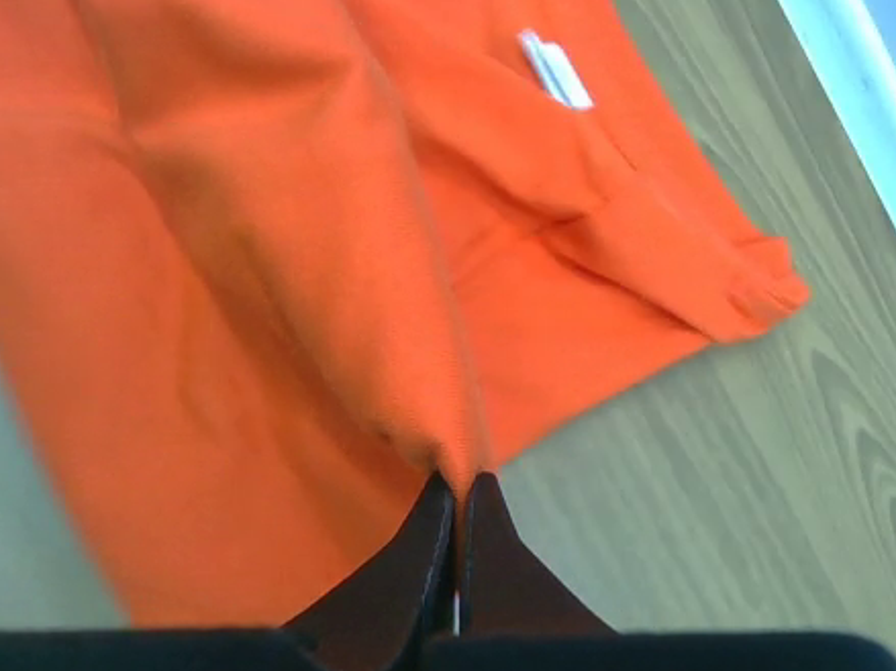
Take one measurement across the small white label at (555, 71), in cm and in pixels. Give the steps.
Actual size ≈ 3.2 cm
Endpoints: (531, 32), (578, 109)
Size in pixels = √((578 − 531)² + (109 − 32)²) = 90 px
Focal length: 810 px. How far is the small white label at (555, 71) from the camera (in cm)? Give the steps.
Depth = focal length × actual size ÷ size in pixels = 810 × 3.2 ÷ 90 = 28.8 cm
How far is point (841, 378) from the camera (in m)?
0.31
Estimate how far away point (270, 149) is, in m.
0.21
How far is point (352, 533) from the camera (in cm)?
23.5
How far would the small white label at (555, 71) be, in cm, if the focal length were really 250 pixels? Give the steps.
Depth = focal length × actual size ÷ size in pixels = 250 × 3.2 ÷ 90 = 8.9 cm
